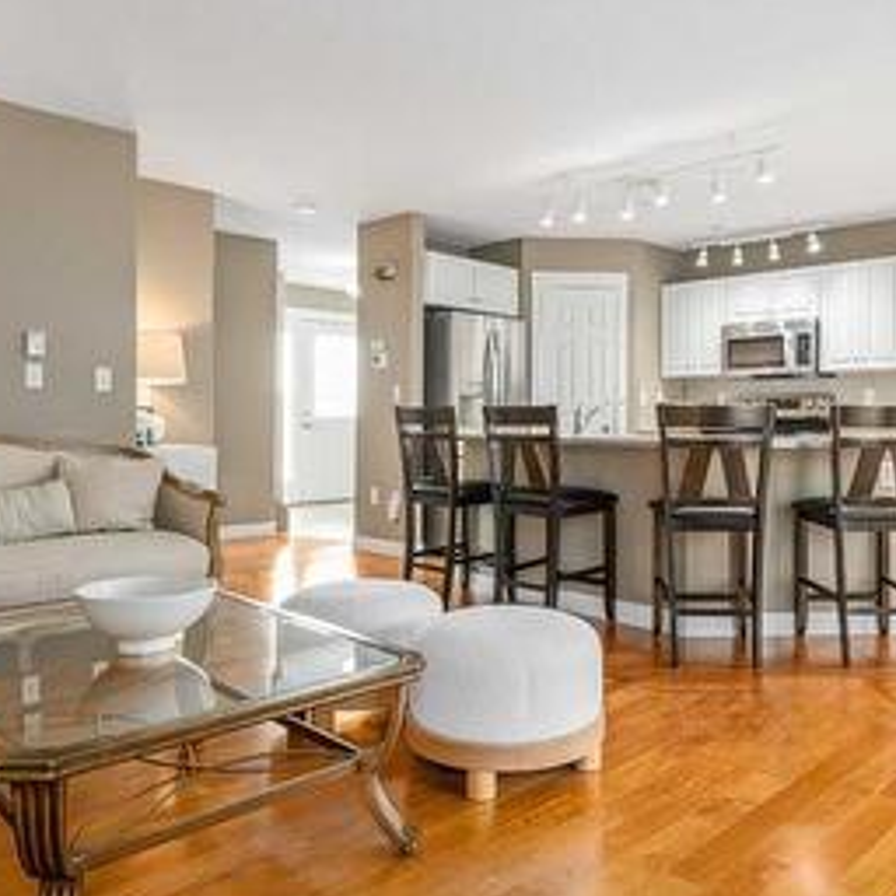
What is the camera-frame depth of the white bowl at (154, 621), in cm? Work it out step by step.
Edge pixels: (74, 594), (215, 594)
True size across the line of sight ≈ 29.9 cm
Size in pixels = 215 - 74 = 141 px
Focal length ≈ 820 px
Depth = focal length * true size / size in pixels = 820 * 29.9 / 141 = 173.9 cm
